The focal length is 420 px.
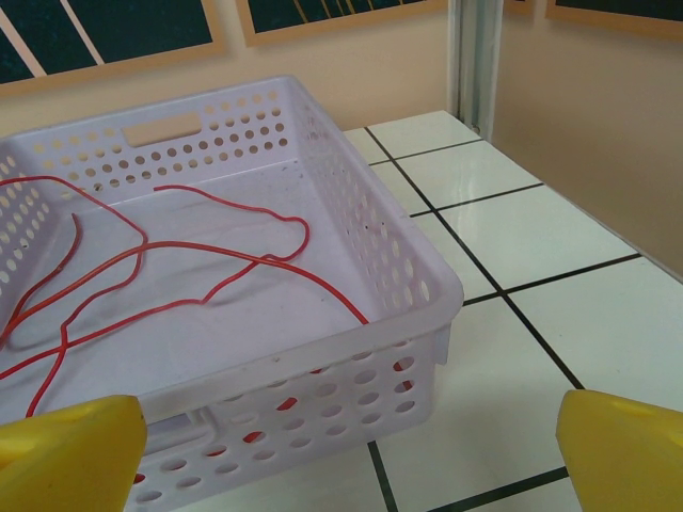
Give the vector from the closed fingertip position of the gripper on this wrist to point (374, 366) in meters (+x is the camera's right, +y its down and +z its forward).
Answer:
(0.009, 0.002, 0.053)

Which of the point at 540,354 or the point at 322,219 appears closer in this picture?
the point at 540,354

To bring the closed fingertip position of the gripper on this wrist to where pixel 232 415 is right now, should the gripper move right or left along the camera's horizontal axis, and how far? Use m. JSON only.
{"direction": "left", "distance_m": 0.039}

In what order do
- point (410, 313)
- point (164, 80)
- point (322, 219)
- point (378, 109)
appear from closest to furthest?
point (410, 313)
point (322, 219)
point (164, 80)
point (378, 109)

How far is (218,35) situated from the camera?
1.350 feet

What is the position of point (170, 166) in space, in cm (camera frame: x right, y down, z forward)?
(-16.1, -8.8, 39.5)

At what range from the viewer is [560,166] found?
393mm

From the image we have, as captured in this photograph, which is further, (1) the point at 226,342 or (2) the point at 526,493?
(1) the point at 226,342

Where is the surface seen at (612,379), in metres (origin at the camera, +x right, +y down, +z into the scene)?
(0.126, 0.055, 0.194)

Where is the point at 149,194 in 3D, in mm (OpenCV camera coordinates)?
(-182, -63, 399)

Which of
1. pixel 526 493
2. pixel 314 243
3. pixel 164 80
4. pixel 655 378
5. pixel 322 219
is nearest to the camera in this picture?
pixel 526 493

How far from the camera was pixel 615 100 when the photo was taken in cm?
32.0

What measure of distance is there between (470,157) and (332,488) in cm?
31.0

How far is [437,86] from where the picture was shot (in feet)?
1.62

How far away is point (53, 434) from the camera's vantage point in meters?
0.07

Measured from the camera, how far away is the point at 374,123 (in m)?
0.50

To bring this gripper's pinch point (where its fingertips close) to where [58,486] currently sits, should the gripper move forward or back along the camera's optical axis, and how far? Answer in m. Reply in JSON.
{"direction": "back", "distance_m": 0.025}

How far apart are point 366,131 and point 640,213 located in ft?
0.89

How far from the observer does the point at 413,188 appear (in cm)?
35.7

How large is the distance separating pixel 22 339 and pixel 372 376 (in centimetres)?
24.1

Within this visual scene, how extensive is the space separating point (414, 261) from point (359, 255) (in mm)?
97

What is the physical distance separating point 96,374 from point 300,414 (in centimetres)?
14.7

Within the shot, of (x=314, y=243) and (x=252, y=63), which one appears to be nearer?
(x=314, y=243)

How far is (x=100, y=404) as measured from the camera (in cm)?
8.4

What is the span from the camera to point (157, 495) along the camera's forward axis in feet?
0.54

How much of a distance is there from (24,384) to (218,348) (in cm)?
11.1

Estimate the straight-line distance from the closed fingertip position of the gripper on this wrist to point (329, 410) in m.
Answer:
0.07
